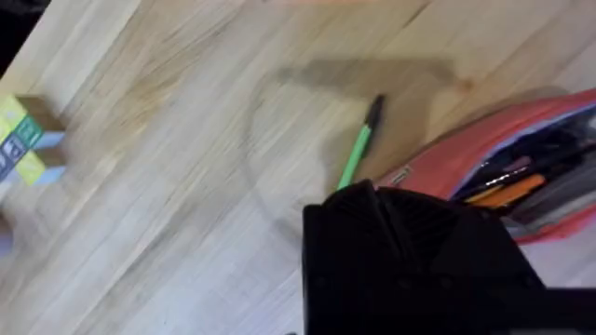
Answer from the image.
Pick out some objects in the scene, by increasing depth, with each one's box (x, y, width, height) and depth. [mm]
1. red pencil case: [377, 89, 219, 155]; 263 mm
2. orange pen: [472, 174, 74, 34]; 303 mm
3. green pen: [337, 95, 49, 95]; 346 mm
4. small colorful box: [0, 95, 64, 90]; 382 mm

